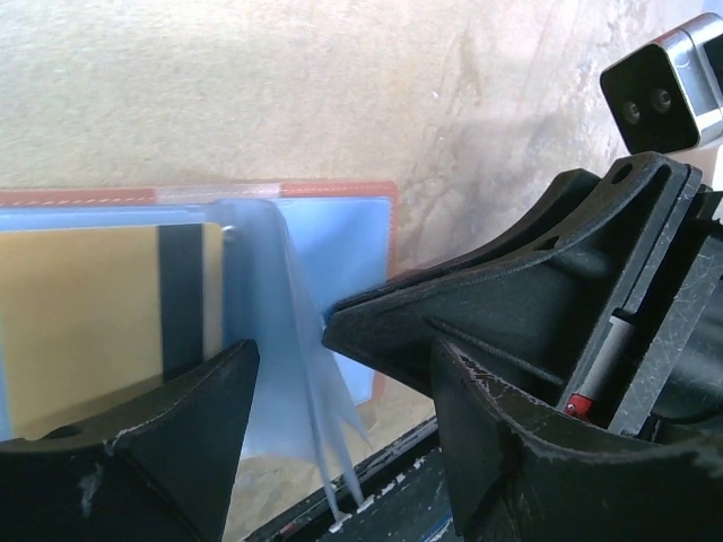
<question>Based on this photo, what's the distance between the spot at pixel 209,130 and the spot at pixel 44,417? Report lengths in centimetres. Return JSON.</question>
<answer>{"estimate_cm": 9.2}</answer>
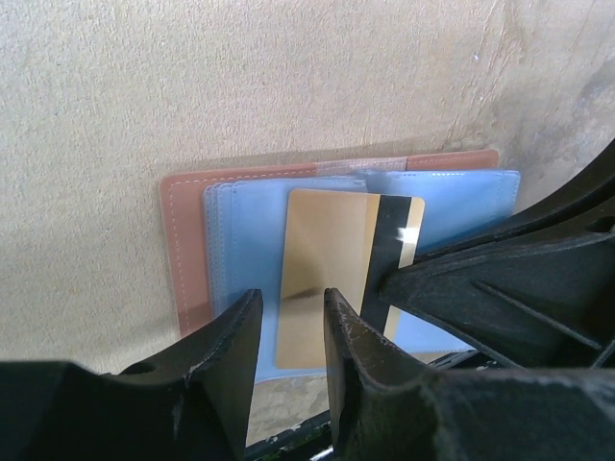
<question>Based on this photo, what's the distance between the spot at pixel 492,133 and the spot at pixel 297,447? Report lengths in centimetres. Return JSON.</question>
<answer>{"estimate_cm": 20.4}</answer>
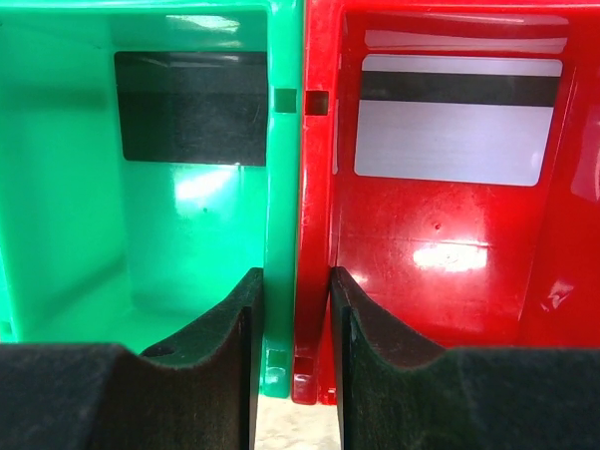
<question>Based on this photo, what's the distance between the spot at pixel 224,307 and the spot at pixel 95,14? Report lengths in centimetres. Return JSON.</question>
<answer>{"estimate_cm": 10.1}</answer>
